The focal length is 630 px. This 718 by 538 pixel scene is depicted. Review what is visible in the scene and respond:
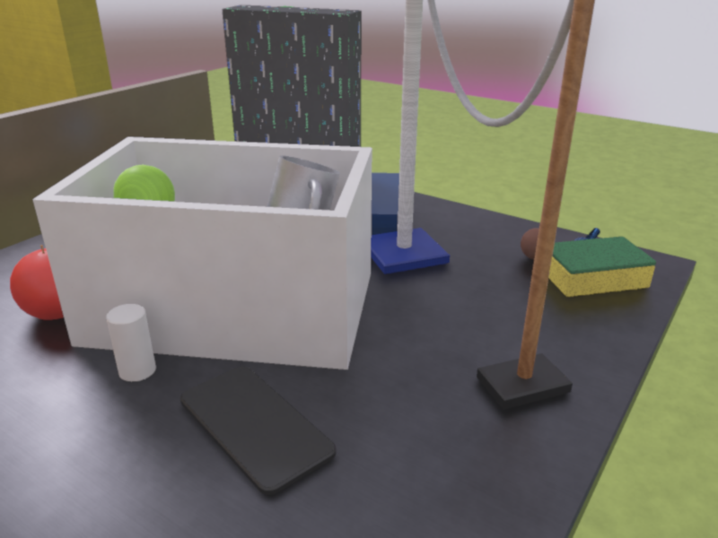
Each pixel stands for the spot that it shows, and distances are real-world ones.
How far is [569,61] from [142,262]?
1.386 ft

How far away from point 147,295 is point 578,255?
509 mm

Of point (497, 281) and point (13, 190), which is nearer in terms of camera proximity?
point (497, 281)

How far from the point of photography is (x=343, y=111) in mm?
932

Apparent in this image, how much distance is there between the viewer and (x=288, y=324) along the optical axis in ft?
2.060

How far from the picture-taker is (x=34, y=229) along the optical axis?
1.046 metres

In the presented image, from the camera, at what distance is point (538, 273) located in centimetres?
55.5

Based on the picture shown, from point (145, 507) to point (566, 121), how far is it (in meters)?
0.444

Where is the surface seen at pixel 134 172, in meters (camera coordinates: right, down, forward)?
(-0.233, -0.100, 0.656)

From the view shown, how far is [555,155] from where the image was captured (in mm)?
504

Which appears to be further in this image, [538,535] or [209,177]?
[209,177]

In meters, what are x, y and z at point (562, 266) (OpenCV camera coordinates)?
(0.249, -0.003, 0.774)

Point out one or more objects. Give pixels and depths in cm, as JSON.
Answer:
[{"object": "box", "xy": [294, 74], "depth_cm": 93.1}, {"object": "sponge", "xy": [599, 266], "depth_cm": 76.0}, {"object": "cylinder", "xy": [131, 342], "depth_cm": 60.5}]

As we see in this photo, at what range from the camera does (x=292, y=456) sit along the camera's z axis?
52.9cm

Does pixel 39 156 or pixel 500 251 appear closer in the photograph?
pixel 500 251

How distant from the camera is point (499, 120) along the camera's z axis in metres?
0.579

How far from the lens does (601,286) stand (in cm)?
77.2

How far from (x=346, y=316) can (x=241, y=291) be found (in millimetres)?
105
